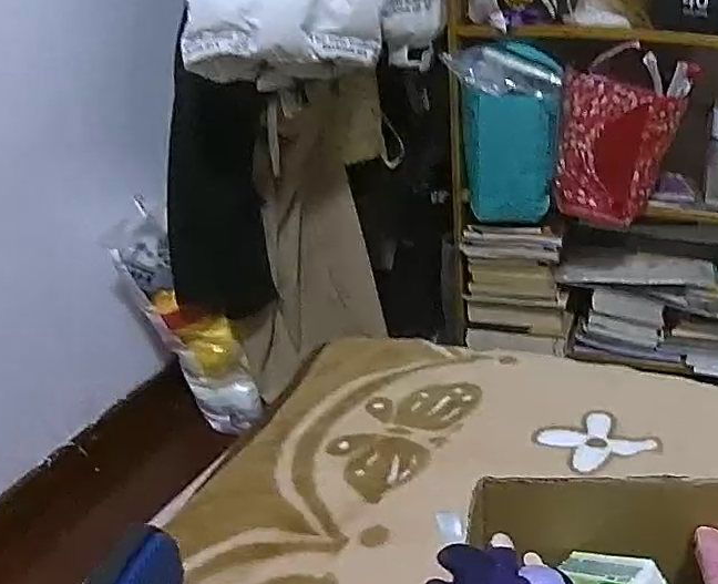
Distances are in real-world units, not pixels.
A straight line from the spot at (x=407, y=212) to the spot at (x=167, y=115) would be fifty-four centimetres long.
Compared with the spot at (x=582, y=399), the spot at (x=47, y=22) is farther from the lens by forty-four centimetres.
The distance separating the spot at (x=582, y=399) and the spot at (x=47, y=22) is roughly one hundred nine centimetres.
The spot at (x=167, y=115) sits one hundred thirty-six centimetres from the camera.
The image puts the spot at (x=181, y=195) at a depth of one hundred twenty centimetres.
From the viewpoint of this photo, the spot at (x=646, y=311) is one hundred twenty-five centimetres away.
